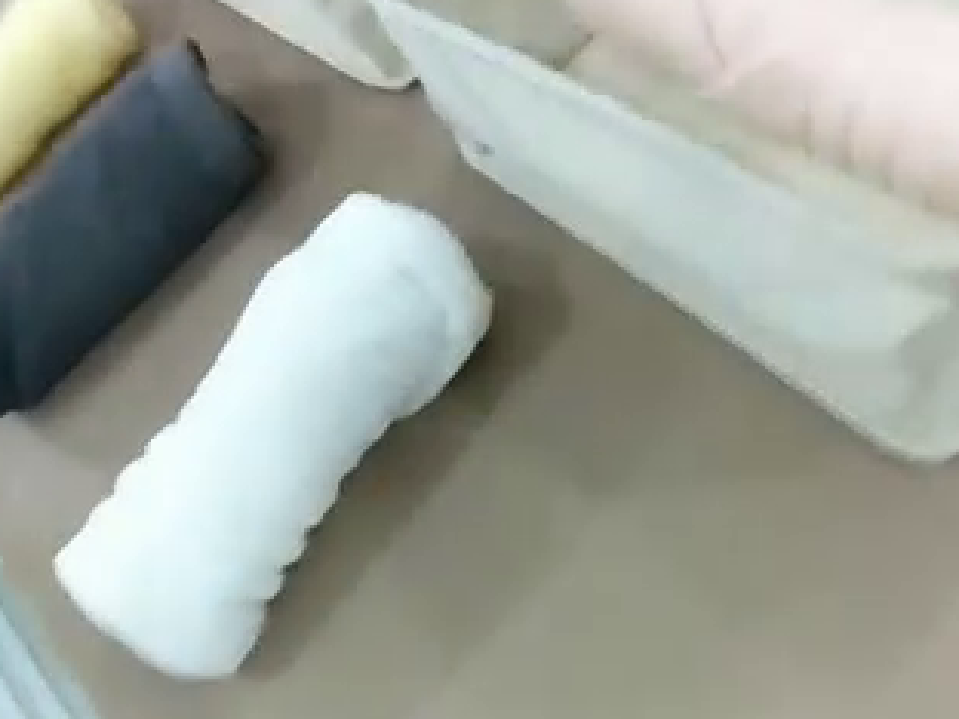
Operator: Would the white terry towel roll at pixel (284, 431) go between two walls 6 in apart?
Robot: Yes
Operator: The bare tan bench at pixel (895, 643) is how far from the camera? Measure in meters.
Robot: 0.38 m
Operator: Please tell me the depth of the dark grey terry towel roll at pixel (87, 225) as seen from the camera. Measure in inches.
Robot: 20 in
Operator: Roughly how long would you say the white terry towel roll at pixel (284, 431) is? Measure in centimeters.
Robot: 21 cm
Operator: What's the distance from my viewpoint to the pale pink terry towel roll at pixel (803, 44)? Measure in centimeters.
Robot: 40 cm
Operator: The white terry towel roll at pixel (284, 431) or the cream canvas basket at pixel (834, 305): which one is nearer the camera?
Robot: The cream canvas basket
